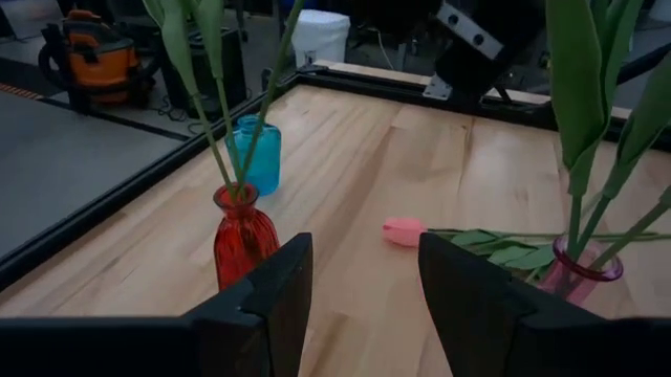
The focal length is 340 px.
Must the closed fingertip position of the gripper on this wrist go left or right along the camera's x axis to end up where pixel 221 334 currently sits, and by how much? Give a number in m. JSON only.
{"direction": "left", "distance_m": 0.024}

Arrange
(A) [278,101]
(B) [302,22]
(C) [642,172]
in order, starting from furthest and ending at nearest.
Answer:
(B) [302,22] → (A) [278,101] → (C) [642,172]

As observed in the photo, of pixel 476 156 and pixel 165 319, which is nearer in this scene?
pixel 165 319

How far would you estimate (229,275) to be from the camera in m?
0.314

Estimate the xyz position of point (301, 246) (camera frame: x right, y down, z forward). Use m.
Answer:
(-0.010, 0.015, 0.092)

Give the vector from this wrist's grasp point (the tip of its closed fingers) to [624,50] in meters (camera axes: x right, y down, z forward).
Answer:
(0.114, -0.080, 0.037)

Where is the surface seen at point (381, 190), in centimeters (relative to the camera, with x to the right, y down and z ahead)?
(6.1, -0.2, 47.7)

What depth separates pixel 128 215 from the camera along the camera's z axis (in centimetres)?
41.9

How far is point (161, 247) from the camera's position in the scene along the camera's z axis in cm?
37.9

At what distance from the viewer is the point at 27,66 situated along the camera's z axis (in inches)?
119.37

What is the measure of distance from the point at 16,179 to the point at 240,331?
7.863ft

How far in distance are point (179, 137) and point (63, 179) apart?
2.132 feet

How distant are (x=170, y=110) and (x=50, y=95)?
3.317 feet

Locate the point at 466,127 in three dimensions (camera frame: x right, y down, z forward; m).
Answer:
(0.240, -0.121, 0.634)

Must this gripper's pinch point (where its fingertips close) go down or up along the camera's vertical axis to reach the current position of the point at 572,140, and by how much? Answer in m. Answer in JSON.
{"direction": "up", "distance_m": 0.043}

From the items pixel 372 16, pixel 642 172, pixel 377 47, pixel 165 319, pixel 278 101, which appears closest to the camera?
pixel 165 319

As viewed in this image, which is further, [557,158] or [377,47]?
[377,47]

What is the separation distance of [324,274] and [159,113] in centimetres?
250.7

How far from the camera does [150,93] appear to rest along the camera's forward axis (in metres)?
2.671

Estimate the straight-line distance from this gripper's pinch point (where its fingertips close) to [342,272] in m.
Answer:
0.260

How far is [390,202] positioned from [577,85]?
318 mm

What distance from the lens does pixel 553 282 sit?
20.6 cm

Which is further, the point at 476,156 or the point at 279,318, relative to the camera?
the point at 476,156

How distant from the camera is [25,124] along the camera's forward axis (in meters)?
2.253

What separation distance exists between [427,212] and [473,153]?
18.5 centimetres

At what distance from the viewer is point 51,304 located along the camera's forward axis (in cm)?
32.0

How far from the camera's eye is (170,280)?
345mm
